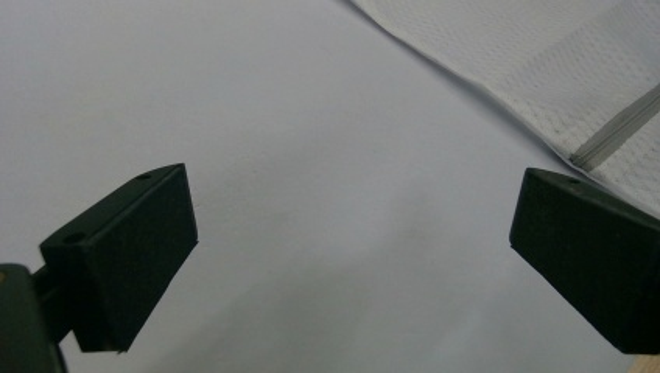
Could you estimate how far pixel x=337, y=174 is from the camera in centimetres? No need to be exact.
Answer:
Roughly 17 centimeters.
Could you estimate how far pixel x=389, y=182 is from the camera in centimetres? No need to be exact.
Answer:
Roughly 16 centimeters.
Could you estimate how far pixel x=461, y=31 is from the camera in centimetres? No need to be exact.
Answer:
Roughly 24 centimeters.
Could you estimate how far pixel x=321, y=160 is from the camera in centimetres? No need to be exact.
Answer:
Roughly 17 centimeters.
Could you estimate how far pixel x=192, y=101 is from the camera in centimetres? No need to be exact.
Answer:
Roughly 19 centimeters.
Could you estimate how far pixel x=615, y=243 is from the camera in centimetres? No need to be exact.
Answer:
Roughly 7 centimeters.
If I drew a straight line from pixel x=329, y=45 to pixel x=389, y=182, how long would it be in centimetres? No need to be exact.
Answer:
Roughly 12 centimeters.
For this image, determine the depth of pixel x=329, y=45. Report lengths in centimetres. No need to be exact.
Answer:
Roughly 23 centimeters.
